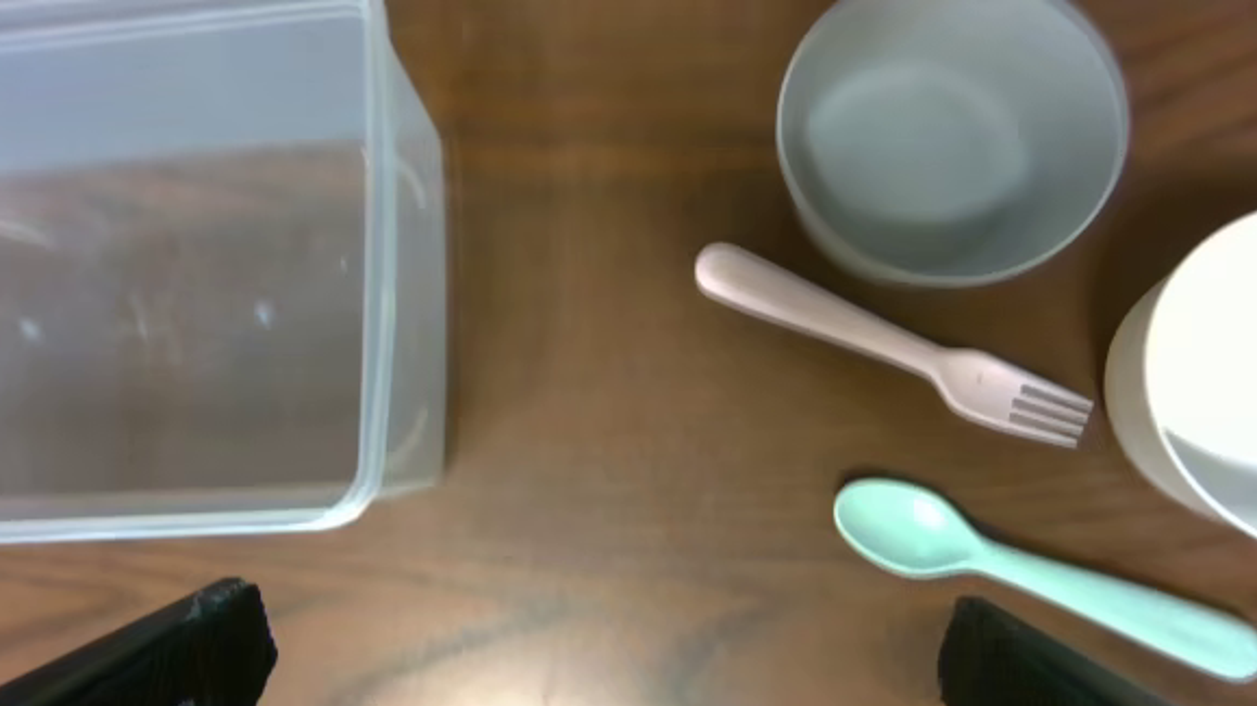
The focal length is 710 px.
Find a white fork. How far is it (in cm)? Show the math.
Location: (995, 392)
Endpoints: (697, 266), (1082, 431)
Apparent size = √((1082 − 697)² + (431 − 266)²) = 419 px
True size ≈ 16.4 cm
Distance from the camera = focal length × true size / apparent size = 710 × 16.4 / 419 = 27.8 cm
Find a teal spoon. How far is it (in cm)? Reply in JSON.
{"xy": [902, 524], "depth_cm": 27.1}
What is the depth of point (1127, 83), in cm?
28.7
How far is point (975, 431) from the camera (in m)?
0.28
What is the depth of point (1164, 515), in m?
0.27
